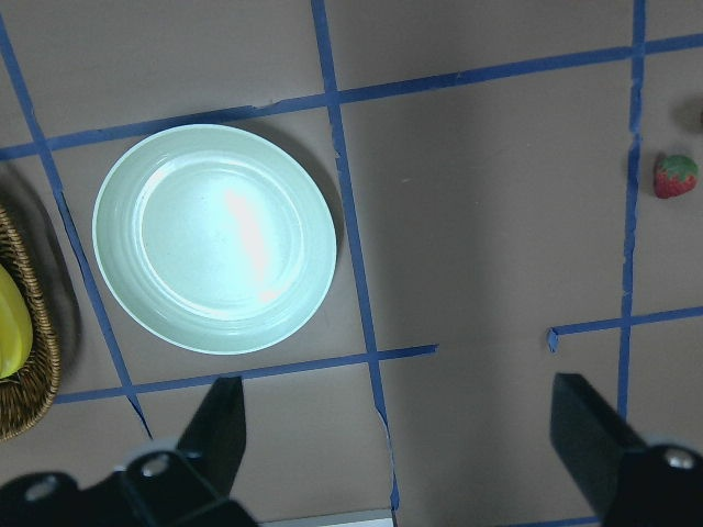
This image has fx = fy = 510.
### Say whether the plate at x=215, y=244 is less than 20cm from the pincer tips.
no

